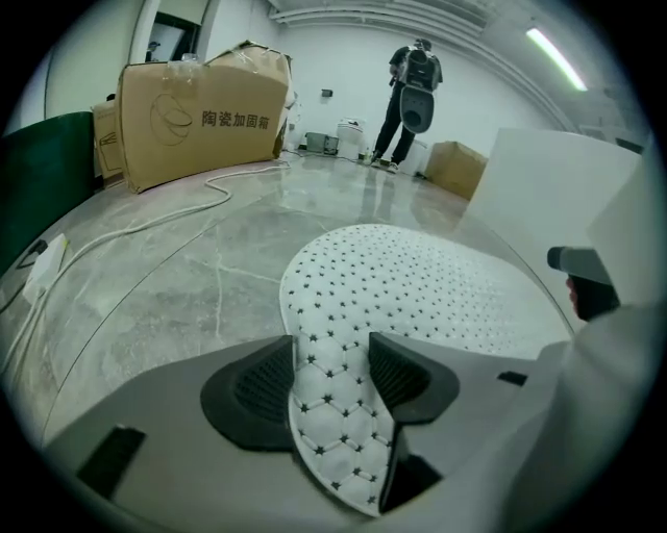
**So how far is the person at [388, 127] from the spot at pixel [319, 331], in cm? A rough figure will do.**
189cm

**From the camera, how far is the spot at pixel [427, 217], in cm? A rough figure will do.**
41cm

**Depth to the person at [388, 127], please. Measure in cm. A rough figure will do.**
124cm

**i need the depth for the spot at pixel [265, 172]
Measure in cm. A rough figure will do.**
53cm

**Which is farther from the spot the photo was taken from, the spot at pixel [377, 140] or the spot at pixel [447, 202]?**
the spot at pixel [377, 140]

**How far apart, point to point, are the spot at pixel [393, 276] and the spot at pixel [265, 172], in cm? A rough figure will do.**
60cm

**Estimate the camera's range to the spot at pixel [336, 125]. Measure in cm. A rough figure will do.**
211cm

